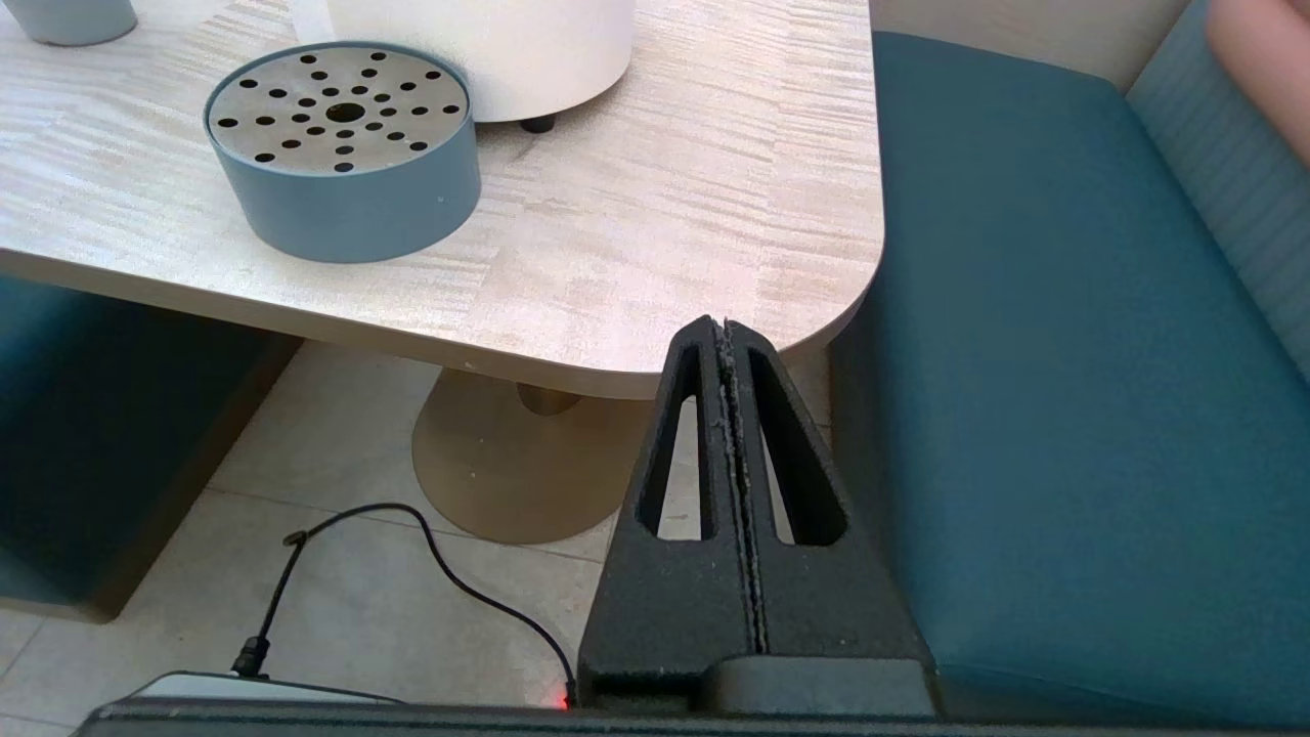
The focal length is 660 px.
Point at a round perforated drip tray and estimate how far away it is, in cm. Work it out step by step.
Position in the image: (330, 111)
Opposite edges: (209, 110), (467, 110)
Apparent size = 467 - 209 = 258 px
Physical size ≈ 11.7 cm
Depth = focal length · physical size / apparent size = 660 · 11.7 / 258 = 29.9 cm
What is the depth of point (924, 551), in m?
0.585
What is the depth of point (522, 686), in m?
0.848
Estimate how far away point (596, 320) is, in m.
0.304
